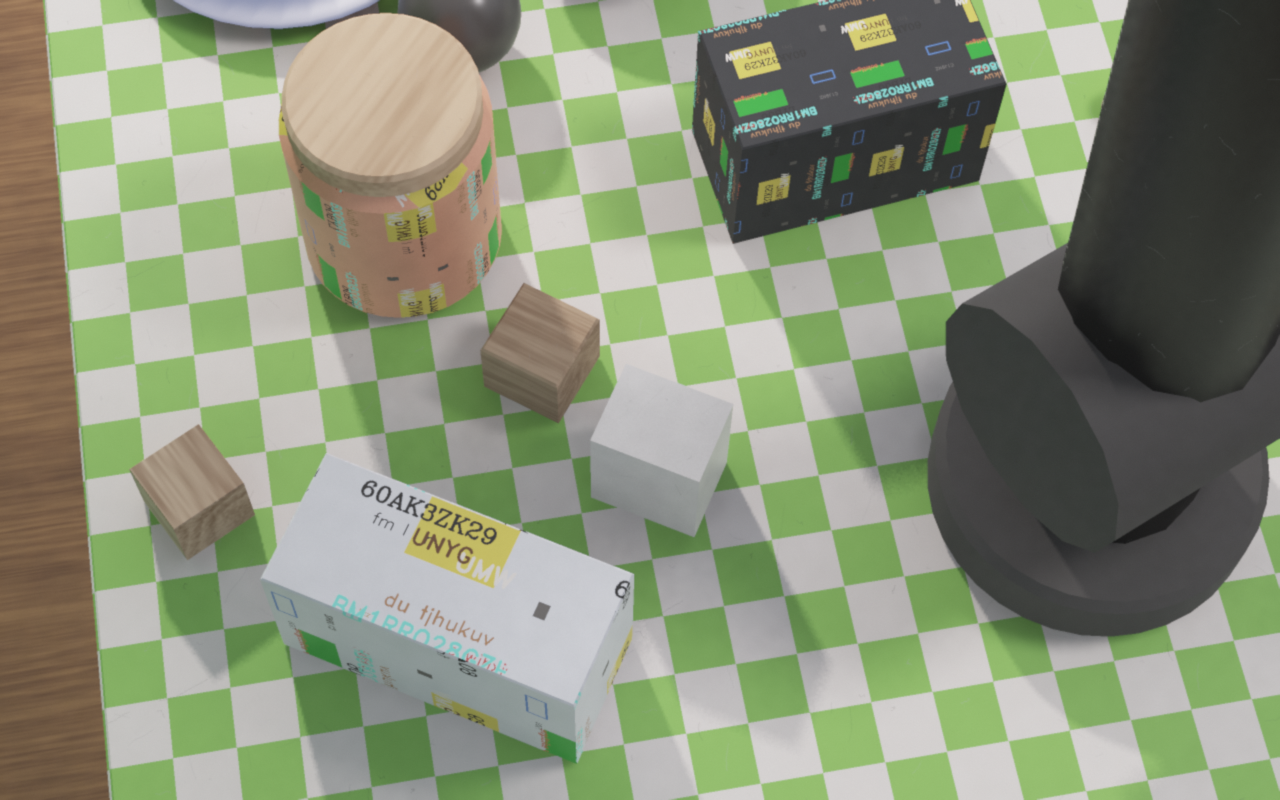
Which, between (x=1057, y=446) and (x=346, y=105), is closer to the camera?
(x=1057, y=446)

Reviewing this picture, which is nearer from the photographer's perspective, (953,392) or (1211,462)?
(1211,462)

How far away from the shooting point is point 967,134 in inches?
39.97

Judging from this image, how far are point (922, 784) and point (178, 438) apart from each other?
1.109 ft

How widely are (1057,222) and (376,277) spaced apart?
0.311 meters

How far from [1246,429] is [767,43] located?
277 millimetres

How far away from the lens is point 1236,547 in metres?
0.945

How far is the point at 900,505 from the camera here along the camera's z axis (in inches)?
38.94

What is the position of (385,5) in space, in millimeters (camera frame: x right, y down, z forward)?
(-121, -188, 1096)

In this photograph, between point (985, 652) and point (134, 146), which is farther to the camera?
point (134, 146)

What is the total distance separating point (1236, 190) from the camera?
713mm

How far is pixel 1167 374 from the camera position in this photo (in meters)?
0.813

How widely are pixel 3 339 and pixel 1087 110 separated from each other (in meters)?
0.960

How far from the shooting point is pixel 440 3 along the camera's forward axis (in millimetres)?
1033

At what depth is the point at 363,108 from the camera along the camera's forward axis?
93.3 cm

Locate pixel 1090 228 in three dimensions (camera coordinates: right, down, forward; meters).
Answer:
(0.153, -0.058, 0.785)

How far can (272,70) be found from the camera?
1080 mm
